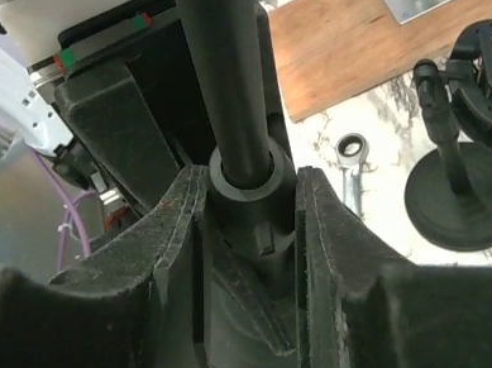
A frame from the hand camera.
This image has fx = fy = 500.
(1) If the camera pans steadily, which direction, right or left, keeps the small tripod at (466, 190) in view the longest?
Solution: right
(2) If the arm adds an item to the right end of the row formed by the small tripod at (466, 190) and the wrench at (353, 147), which one does it go next to, the wrench at (353, 147) or the small tripod at (466, 190)?
Solution: the small tripod
